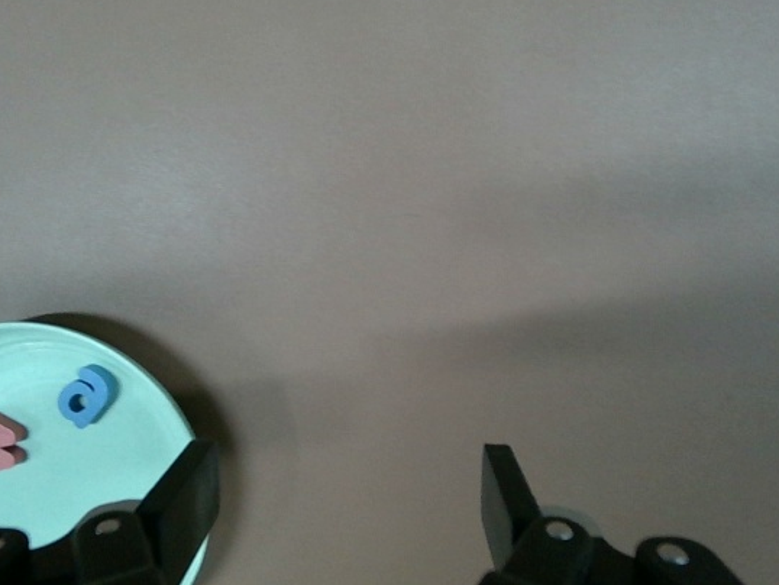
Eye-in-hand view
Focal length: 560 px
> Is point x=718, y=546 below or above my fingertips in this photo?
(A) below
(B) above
(A) below
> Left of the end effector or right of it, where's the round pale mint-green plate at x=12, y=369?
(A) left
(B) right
(A) left
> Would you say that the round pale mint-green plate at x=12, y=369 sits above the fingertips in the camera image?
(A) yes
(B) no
(A) yes
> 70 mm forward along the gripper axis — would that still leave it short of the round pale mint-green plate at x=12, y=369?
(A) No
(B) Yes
(B) Yes
